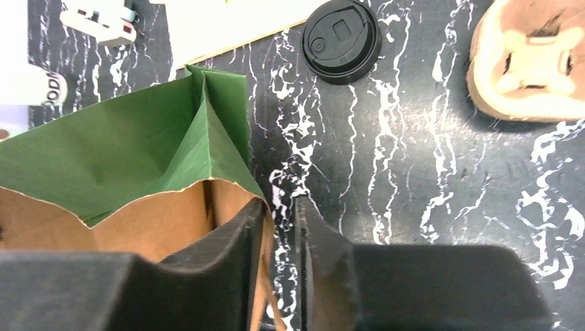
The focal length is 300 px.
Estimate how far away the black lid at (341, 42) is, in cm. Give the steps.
True size: about 8.5 cm
Edges: (302, 42), (381, 42)
Size in pixels = 381 - 302 = 79 px
Distance = focal length * true size / size in pixels = 300 * 8.5 / 79 = 32.3 cm
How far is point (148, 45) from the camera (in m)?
0.47
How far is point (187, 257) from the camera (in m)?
0.07
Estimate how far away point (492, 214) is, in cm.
30.4
